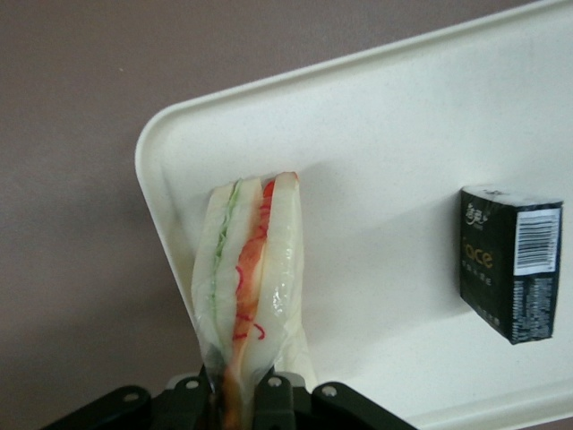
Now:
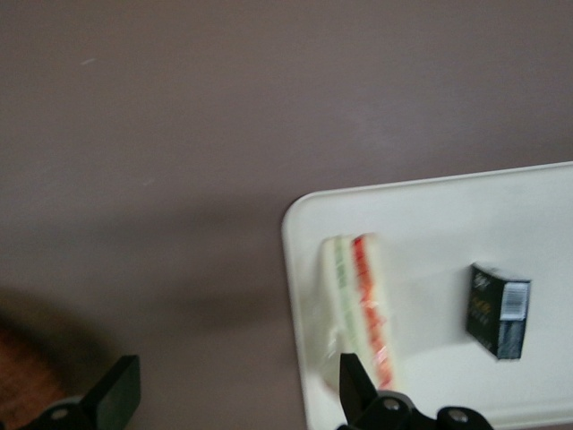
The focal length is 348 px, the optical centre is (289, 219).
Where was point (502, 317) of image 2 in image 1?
[517, 271]
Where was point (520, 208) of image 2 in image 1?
[533, 83]
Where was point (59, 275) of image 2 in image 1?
out of view
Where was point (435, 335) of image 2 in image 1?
[413, 308]
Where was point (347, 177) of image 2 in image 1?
[233, 72]
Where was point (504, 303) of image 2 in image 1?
[519, 246]
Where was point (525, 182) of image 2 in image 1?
[541, 34]
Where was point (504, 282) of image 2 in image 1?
[515, 211]
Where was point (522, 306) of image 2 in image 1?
[550, 249]
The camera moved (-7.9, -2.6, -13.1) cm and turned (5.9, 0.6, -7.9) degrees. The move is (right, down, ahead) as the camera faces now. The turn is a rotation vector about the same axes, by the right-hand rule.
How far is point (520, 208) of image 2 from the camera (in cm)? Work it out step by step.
Same point in image 1: (533, 83)
Lens distortion: small
Corrected for the turn = (533, 83) rotated by (-5.9, -0.6, 7.9) degrees = (534, 156)
Parallax in y = 156 - 208 = -52 px
Pixels from centre = 156 - 219 = -63 px
Depth = (focal length * move down - pixels from centre * move ahead) / parallax = (348 * (-2.6) - (-63) * (-13.1)) / (-52) = (-904.8 - 825.3) / (-52) = -1730.1 / (-52) = 33.3 cm
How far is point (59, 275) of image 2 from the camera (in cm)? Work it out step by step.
Same point in image 1: out of view, so can't triangulate
Estimated depth ~ 34.0 cm
